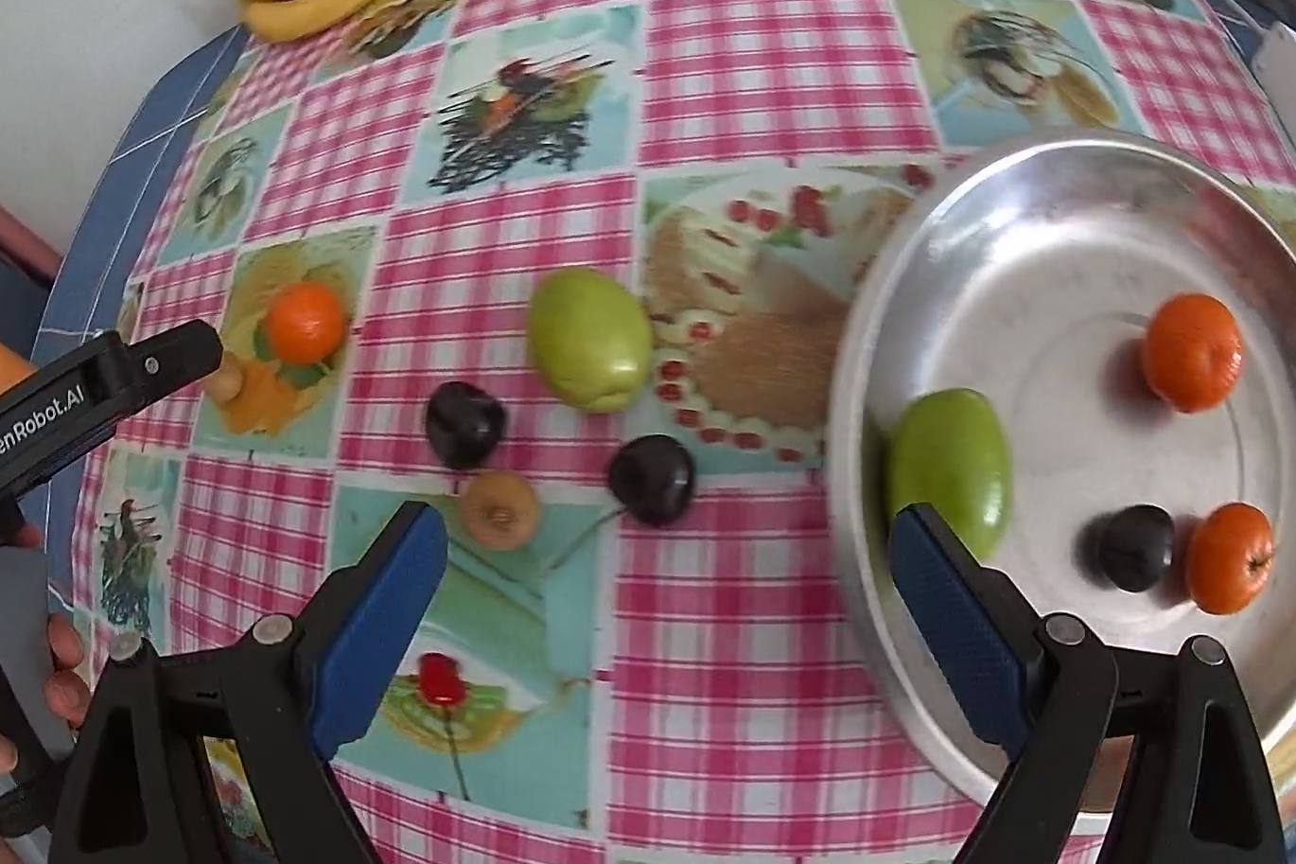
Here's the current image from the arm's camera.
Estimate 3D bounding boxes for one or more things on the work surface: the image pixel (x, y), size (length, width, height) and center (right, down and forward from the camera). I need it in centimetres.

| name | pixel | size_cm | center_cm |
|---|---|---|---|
| brown round fruit | [499, 510] | [2.3, 2.2, 2.2] | [-4.4, 2.6, 18.0] |

